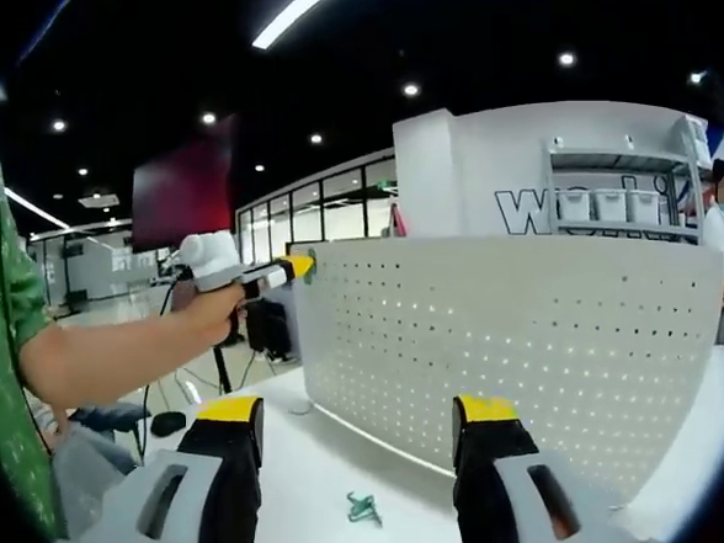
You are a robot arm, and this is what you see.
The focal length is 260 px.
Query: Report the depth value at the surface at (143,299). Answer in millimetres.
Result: It's about 3487 millimetres away.
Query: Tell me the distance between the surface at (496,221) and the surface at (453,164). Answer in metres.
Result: About 0.724 metres, straight-line.
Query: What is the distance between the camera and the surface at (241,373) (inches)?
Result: 87.5 inches.
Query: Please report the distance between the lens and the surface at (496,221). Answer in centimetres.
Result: About 237.9 centimetres from the camera.
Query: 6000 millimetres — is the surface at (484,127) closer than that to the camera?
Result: Yes.
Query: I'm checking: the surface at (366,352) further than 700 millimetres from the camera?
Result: No.
